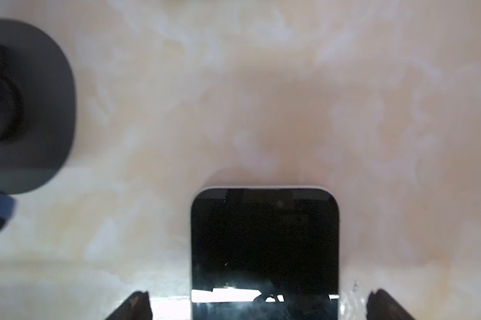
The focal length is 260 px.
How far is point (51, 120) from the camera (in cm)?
13.3
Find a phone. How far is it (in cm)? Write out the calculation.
Location: (265, 234)
Endpoints: (191, 288), (338, 288)
Size in the image = 338 - 191 = 147 px
True size ≈ 6.9 cm
Distance from the camera = focal length × true size / size in the image = 260 × 6.9 / 147 = 12.2 cm
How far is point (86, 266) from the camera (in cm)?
13.6
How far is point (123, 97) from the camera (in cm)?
13.3
